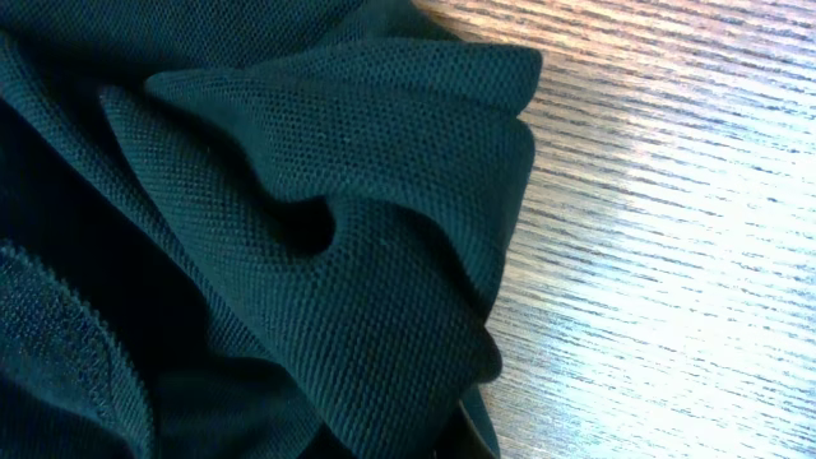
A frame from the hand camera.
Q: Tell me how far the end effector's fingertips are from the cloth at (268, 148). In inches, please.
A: 2.3 in
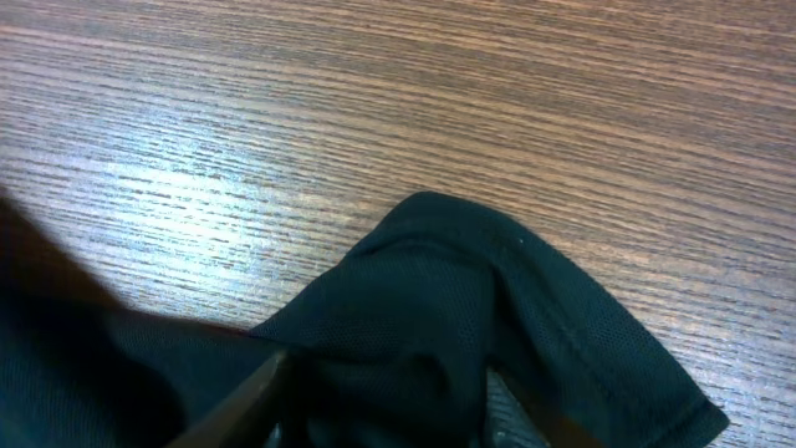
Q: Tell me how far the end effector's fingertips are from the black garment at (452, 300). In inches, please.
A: 0.9 in
